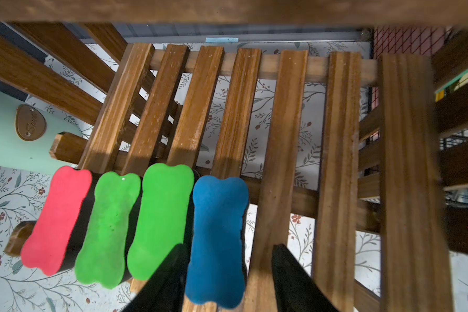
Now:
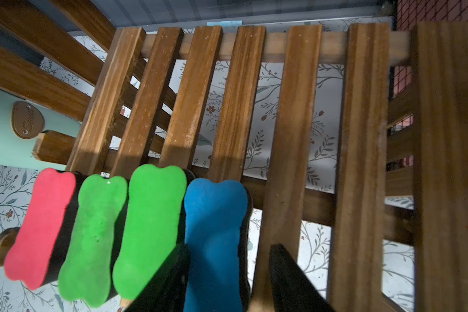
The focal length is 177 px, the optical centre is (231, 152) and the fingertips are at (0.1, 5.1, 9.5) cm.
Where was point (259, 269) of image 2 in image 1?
[255, 252]
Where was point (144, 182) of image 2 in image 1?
[156, 178]
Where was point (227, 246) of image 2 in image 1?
[230, 232]
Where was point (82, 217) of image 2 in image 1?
[98, 209]
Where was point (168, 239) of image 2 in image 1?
[178, 227]
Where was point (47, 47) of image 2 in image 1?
[70, 59]
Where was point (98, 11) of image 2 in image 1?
[113, 28]
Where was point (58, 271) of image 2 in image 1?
[75, 258]
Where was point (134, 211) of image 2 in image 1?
[147, 203]
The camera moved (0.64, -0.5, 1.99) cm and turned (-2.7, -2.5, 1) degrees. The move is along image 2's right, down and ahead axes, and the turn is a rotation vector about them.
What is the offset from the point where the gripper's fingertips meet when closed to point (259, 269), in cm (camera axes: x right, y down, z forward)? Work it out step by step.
Same point in image 1: (255, 252)
Lens distortion: small
Corrected for the turn = (255, 252) rotated by (2.7, 2.5, -1) degrees = (264, 241)
Shift in y = 241 - 269 = -28 px
Pixels from centre = 241 - 152 = 89 px
Depth = (focal length × move down - pixels from centre × move ahead) / shift = (177 × (-0.5) - 89 × 1.99) / (-28) = (-88.5 - 177.11) / (-28) = -265.61 / (-28) = 9.5 cm
Right of the camera ≈ 1.5 cm
Down from the camera ≈ 5.9 cm
From the fingertips = (right, down, depth) - fingertips = (1.5, 5.9, 9.5) - (0.1, 5.1, 9.5) = (1.4, 0.8, 0.0) cm
Between the fingers? yes
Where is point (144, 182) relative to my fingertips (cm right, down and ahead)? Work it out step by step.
Same point in image 1: (156, 178)
Lens distortion: small
Corrected for the turn = (156, 178) rotated by (2.7, 2.5, -1) degrees = (166, 170)
Shift in x = 166 - 144 = 22 px
Pixels from centre = 166 - 231 = -65 px
Depth = (focal length × move right - pixels from centre × move ahead) / shift = (177 × 0.64 - (-65) × 1.99) / 22 = (113.28 - (-129.35)) / 22 = 242.63 / 22 = 11.0 cm
Right of the camera ≈ -5.4 cm
Down from the camera ≈ 1.7 cm
From the fingertips = (right, down, depth) - fingertips = (-5.4, 1.7, 11.0) - (0.1, 5.1, 9.5) = (-5.5, -3.4, 1.5) cm
Between the fingers? no
